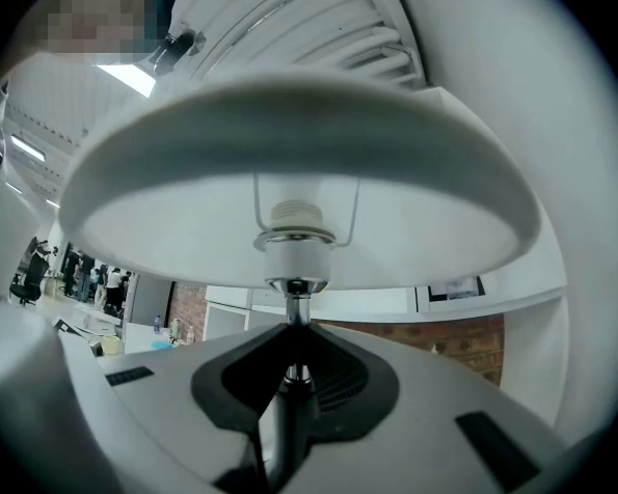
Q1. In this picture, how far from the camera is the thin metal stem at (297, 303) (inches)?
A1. 4.1 in

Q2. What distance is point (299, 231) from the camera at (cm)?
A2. 10.1 cm

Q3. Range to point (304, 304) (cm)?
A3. 10.5 cm

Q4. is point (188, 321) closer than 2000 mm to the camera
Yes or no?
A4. Yes

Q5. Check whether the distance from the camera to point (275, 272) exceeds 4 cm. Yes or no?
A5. Yes

